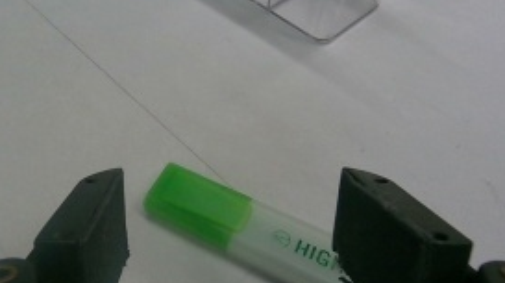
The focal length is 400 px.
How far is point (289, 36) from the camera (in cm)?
23.4
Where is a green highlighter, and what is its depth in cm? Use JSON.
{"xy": [263, 237], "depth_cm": 15.4}
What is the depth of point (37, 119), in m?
0.205
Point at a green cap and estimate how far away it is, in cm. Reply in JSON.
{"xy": [189, 202], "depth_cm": 16.2}
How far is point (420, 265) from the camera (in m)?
0.070
